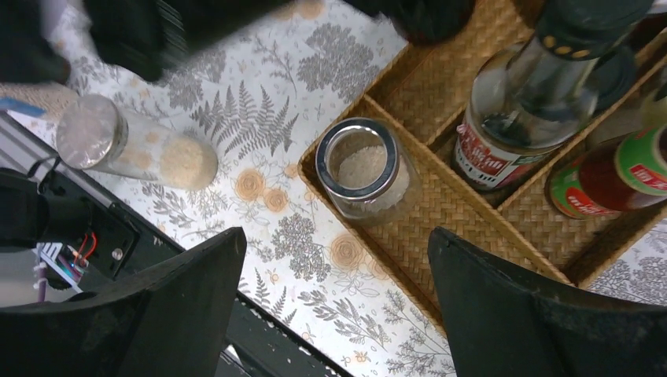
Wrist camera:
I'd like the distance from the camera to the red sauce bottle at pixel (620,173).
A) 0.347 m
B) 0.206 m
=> B
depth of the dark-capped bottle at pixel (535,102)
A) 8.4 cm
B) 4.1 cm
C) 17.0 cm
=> C
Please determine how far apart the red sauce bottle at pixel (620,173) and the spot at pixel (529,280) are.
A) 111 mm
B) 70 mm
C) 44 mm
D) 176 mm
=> D
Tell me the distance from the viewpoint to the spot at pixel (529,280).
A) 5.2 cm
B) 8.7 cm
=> B
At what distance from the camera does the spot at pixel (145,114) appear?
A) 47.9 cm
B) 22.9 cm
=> A
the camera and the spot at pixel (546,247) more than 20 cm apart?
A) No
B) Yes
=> B
